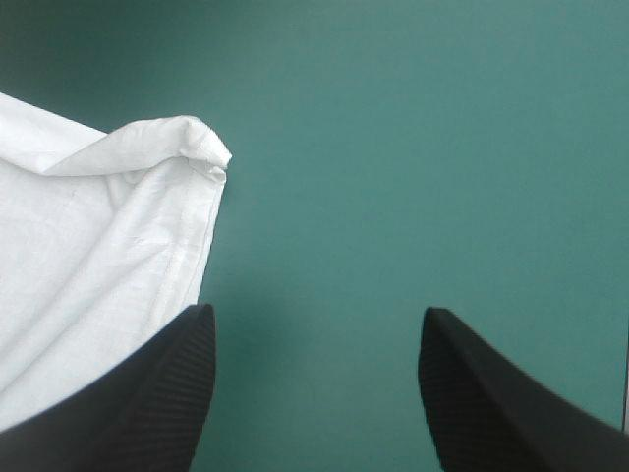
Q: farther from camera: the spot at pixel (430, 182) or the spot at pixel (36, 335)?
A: spot at pixel (430, 182)
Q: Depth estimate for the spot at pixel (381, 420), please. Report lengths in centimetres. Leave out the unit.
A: 33.2
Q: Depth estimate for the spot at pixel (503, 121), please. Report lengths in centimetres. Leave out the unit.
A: 38.9
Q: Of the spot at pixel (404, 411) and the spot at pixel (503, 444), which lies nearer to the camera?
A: spot at pixel (503, 444)
